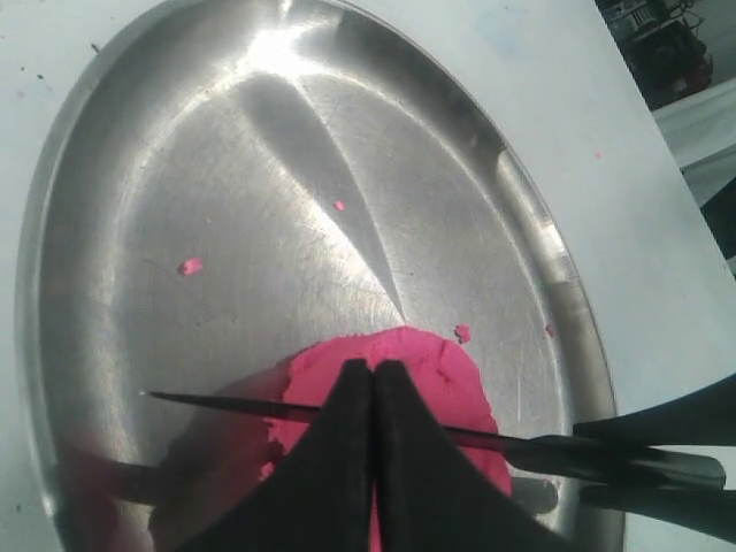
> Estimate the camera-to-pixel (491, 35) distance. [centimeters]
38.0 centimeters
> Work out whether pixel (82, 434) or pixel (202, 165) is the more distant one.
pixel (202, 165)
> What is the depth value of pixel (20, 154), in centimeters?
13.4 centimeters
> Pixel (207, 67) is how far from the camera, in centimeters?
17.8 centimeters
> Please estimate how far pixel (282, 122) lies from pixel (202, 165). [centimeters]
4.0 centimeters
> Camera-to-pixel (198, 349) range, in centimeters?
14.4 centimeters
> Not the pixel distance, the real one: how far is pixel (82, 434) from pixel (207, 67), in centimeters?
11.3 centimeters
